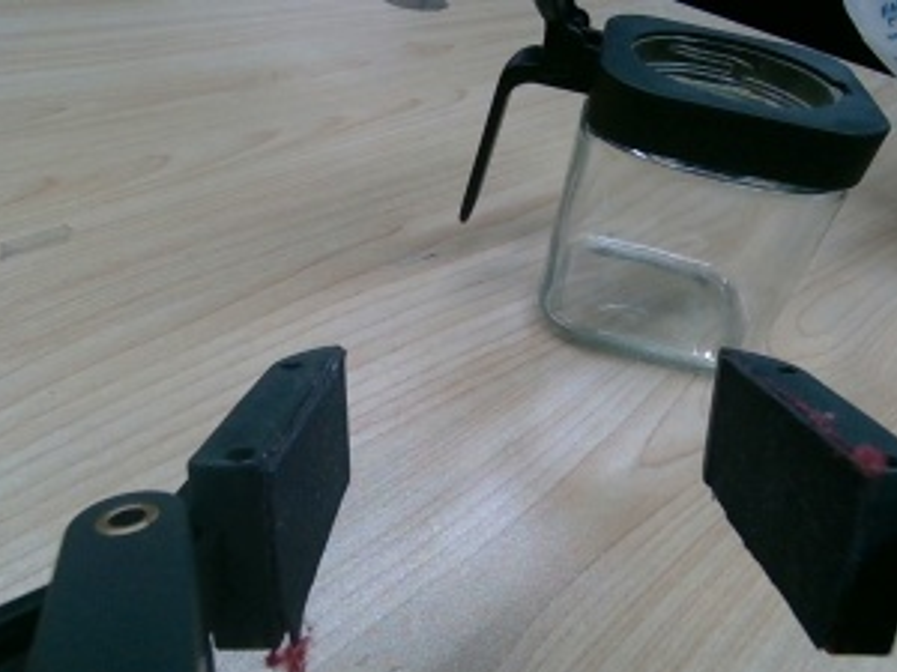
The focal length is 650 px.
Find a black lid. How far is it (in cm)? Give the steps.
Pixel: (743, 106)
Endpoints: (598, 77), (883, 134)
Apparent size = √((883 - 598)² + (134 - 77)²) = 291 px
Real size ≈ 6.7 cm
Distance = focal length · real size / apparent size = 650 · 6.7 / 291 = 15.0 cm
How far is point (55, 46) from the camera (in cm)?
33.1
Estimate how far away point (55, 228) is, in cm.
21.7
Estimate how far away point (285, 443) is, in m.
0.073
